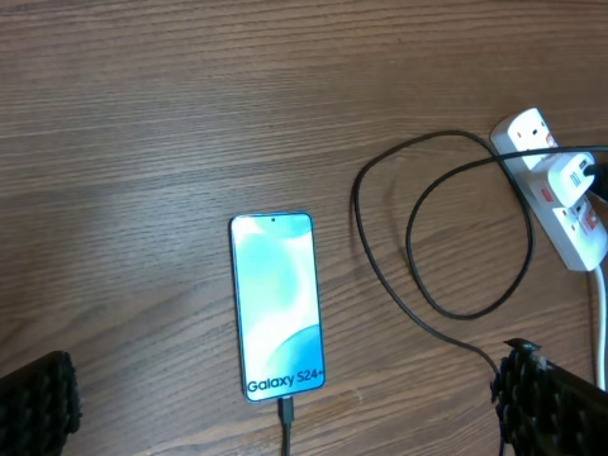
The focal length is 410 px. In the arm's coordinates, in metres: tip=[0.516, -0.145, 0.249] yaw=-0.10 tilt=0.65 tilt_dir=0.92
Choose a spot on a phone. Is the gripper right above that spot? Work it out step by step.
Phone: at (270, 236)
Spot straight below the gripper: (155, 295)
Error right in the picture ≈ 0.093 m
Error up in the picture ≈ 0.051 m
Picture right, in the arm's axes = (cos(yaw), sin(yaw)) = (cos(-0.10), sin(-0.10)) = (0.995, -0.100)
Picture up, in the arm's axes = (-sin(yaw), cos(yaw)) = (0.100, 0.995)
Move = error right · picture right + error up · picture up = 0.093 · (0.995, -0.100) + 0.051 · (0.100, 0.995) = (0.098, 0.041) m
New position = tip + move = (0.516, -0.145) + (0.098, 0.041) = (0.614, -0.104) m
Length of the move = √(0.098² + 0.041²) = 0.106 m
Lined up (within 0.02 m)? 0.106 ≥ 0.02, so no
